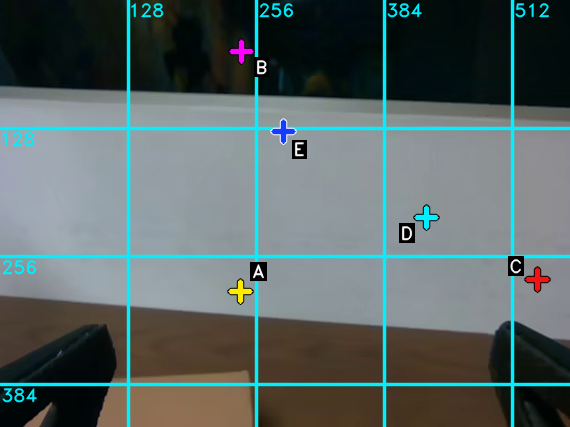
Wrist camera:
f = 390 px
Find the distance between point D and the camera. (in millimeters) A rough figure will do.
614mm

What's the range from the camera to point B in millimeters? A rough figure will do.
608mm

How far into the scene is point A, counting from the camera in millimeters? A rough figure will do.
675mm

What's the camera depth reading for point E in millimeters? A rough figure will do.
594mm

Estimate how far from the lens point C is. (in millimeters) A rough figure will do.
625mm

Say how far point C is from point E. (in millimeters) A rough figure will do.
484mm

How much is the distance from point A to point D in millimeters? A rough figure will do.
337mm

